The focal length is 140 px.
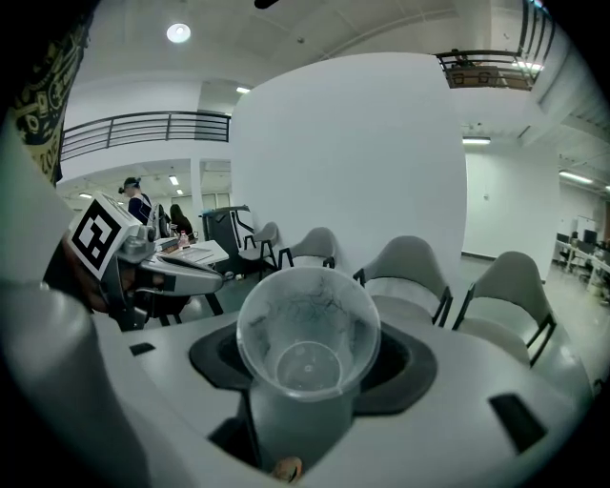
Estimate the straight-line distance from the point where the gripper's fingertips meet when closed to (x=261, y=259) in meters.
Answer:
1.661

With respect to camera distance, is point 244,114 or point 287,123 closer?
point 287,123

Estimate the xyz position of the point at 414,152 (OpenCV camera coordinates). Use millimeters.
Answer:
(618, -526, 667)

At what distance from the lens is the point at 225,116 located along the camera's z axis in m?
2.727

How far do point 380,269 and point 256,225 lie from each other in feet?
6.562

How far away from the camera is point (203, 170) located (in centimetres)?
344.4

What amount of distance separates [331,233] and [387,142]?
0.807 meters

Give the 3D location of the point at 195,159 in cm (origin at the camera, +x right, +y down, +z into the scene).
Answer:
(-259.2, -186.6, 252.0)

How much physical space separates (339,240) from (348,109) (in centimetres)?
107.7

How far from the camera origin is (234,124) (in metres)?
2.581

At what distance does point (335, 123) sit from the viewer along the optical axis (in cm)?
98.7

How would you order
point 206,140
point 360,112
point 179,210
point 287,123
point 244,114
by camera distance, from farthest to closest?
1. point 206,140
2. point 244,114
3. point 179,210
4. point 287,123
5. point 360,112

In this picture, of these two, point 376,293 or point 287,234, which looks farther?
point 287,234

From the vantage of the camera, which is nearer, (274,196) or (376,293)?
(376,293)

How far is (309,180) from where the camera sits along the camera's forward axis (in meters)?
1.316

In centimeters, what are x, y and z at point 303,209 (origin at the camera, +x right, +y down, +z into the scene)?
(-6.3, -32.9, 144.5)

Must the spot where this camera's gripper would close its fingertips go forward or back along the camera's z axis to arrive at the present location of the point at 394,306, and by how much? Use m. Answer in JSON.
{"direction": "forward", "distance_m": 0.613}

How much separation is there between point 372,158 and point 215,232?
2.041 meters

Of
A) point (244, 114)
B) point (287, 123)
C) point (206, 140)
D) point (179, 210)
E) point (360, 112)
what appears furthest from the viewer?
point (206, 140)

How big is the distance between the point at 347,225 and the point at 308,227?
0.453 meters

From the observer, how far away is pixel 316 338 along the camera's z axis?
10.5 cm

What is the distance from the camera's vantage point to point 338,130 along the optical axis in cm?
98.2

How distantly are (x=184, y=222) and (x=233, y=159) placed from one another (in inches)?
72.52

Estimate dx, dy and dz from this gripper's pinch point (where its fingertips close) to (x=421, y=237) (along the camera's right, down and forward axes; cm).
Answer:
(67.7, -7.6, 63.4)

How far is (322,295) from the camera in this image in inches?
3.83

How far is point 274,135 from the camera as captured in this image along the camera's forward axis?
1.604 m

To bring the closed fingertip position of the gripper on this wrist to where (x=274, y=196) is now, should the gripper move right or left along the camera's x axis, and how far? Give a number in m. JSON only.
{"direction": "left", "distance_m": 0.438}
